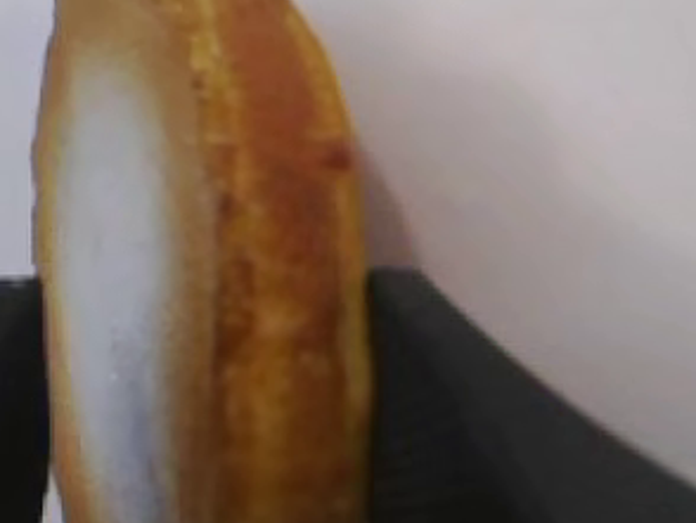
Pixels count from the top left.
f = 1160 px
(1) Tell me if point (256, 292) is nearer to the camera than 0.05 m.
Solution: no
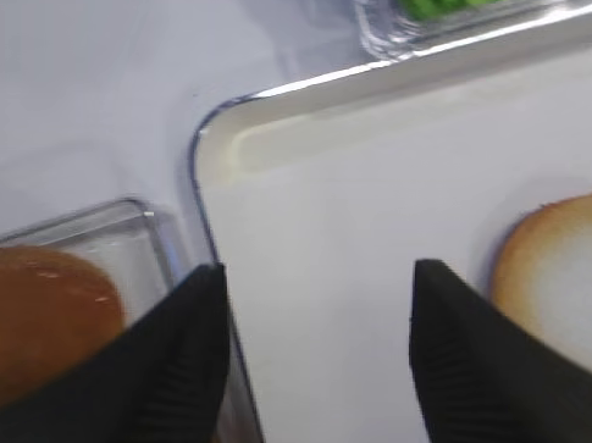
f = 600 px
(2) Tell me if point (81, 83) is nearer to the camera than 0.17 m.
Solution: no
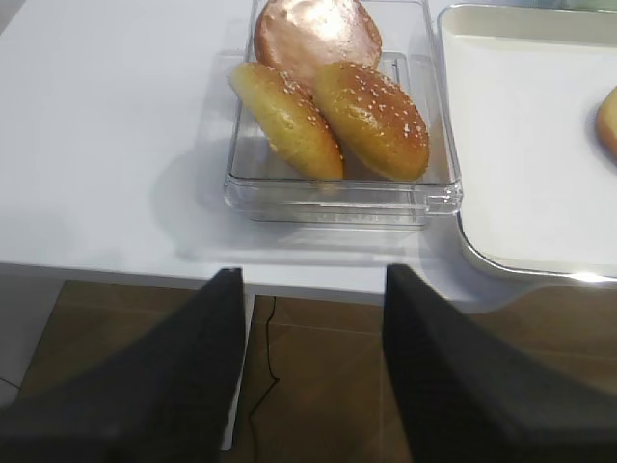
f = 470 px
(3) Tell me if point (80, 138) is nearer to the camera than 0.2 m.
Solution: no
